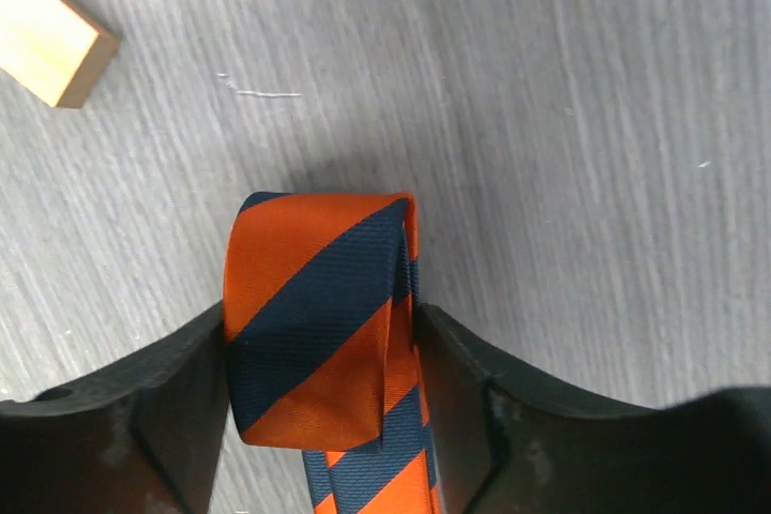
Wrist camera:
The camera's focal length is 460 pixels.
### After flipping this image so left swaps with right, is the wooden block at x=38, y=36 on the right or left?
Right

### If you number the objects in this photo along a horizontal line so that the orange-and-navy diagonally striped fabric necktie gets a smaller number than the wooden block at x=38, y=36, do you start counting from the right or left?
Right

